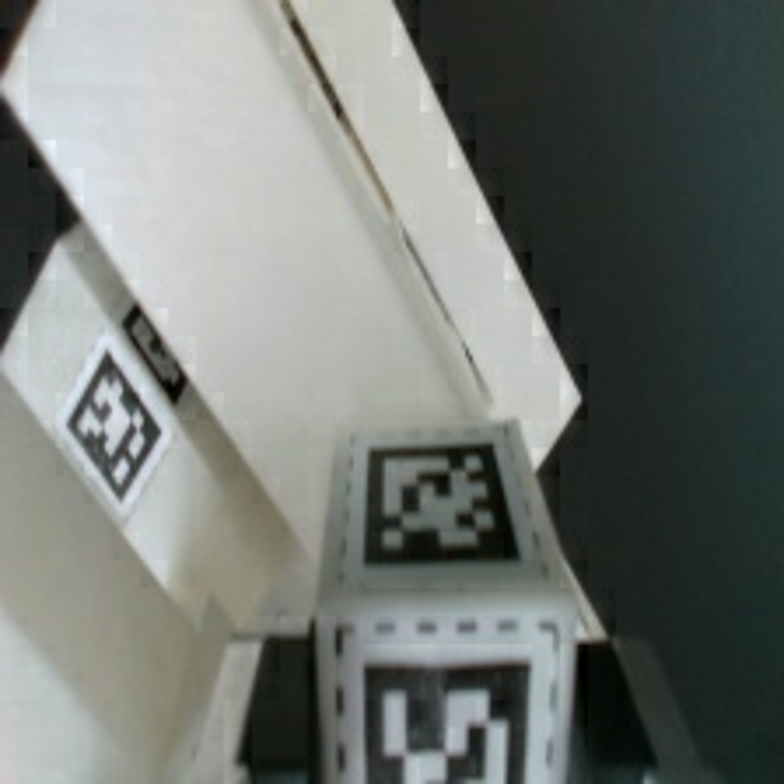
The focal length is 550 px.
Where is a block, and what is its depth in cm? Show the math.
Position in the image: (446, 614)
Edge pixels: (320, 603), (572, 603)
Size in the image = 572 − 320 = 252 px
True size ≈ 3.0 cm
Distance from the camera = focal length × true size ÷ size in the image = 550 × 3.0 ÷ 252 = 6.5 cm
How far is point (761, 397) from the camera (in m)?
0.215
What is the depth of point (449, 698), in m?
0.066
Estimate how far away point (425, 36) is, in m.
0.182
